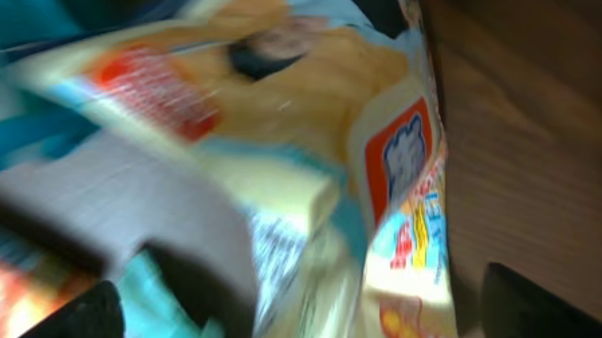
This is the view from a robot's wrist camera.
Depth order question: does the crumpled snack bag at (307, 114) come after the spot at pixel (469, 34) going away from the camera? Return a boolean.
False
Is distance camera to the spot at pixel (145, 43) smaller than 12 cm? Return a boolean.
True
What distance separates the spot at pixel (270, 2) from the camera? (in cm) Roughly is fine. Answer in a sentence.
The camera sees the spot at pixel (270, 2) at a depth of 11 cm.
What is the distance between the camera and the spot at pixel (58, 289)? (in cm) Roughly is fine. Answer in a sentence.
The spot at pixel (58, 289) lies at roughly 17 cm from the camera.
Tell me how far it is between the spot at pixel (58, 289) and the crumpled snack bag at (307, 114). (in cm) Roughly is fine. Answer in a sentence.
In the real scene, the spot at pixel (58, 289) and the crumpled snack bag at (307, 114) are separated by 13 cm, point to point.
